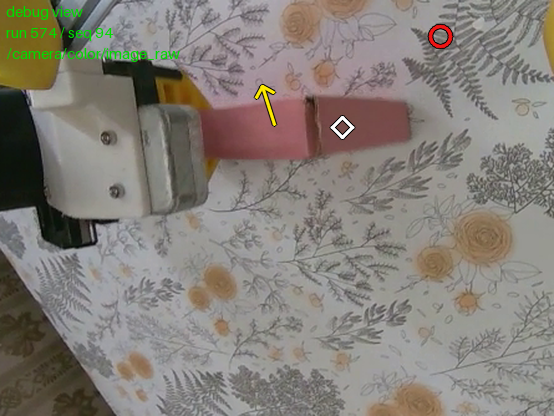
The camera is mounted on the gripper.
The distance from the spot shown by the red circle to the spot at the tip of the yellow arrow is 0.140 m.
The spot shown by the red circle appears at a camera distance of 0.302 m.
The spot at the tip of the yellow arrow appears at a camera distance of 0.383 m.
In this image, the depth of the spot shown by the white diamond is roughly 0.255 m.
